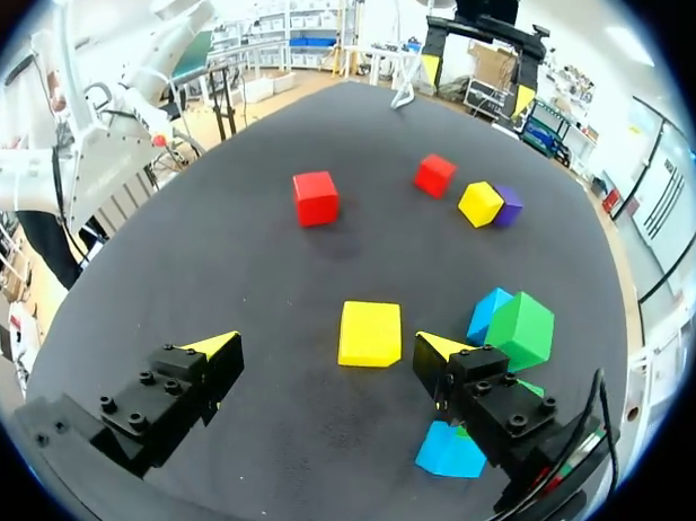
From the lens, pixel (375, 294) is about 16.1 cm away.
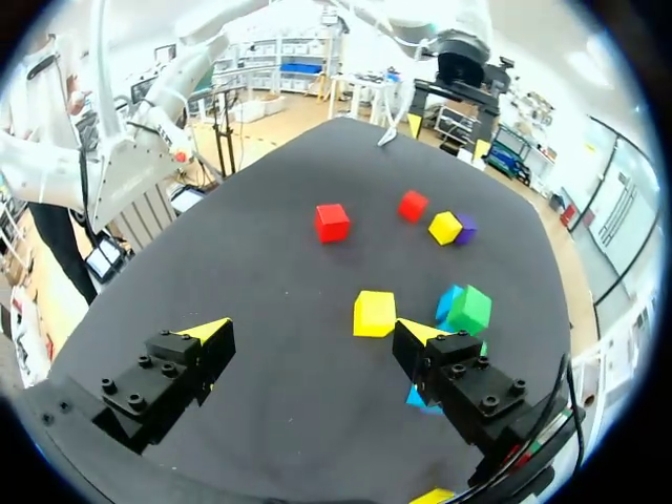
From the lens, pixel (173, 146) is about 38.8 cm away.
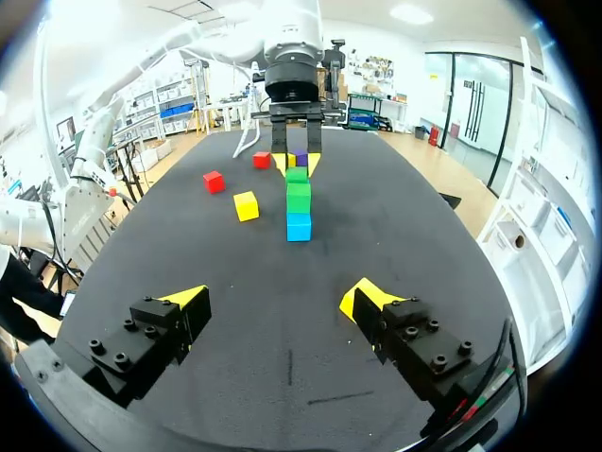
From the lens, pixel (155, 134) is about 355.4 cm away.
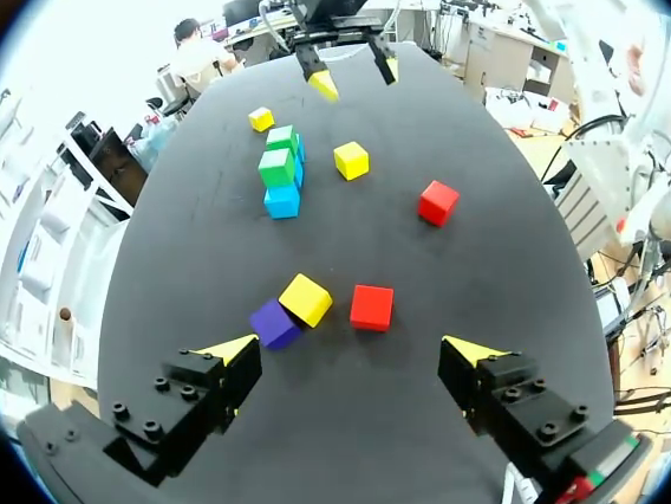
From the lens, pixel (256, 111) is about 36.7 cm away.
